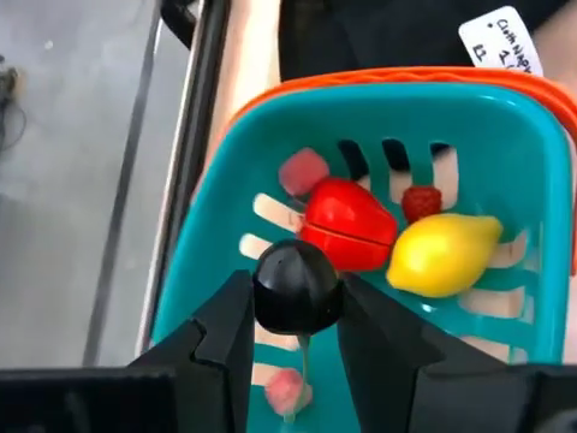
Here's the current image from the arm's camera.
Measured in 3D, the distance from the spot at pixel column 27, row 265 to the spot at pixel column 60, row 84 is 3.3 ft.
The spot at pixel column 60, row 84 appears at a camera distance of 6.8 ft.
The spot at pixel column 6, row 316 sits 5.9 ft from the camera.
Of the spot at pixel column 202, row 215 and the spot at pixel column 117, row 260, the more remote from the camera is the spot at pixel column 117, row 260.
Between the spot at pixel column 27, row 265 and the spot at pixel column 70, row 18, the lens is nearest to the spot at pixel column 27, row 265.
The spot at pixel column 245, row 94 is at a depth of 1.1 ft.
The spot at pixel column 117, row 260 and the spot at pixel column 70, row 18 are 5.3 ft apart.
The spot at pixel column 202, row 215 and the spot at pixel column 6, row 316 are 7.1 ft apart.
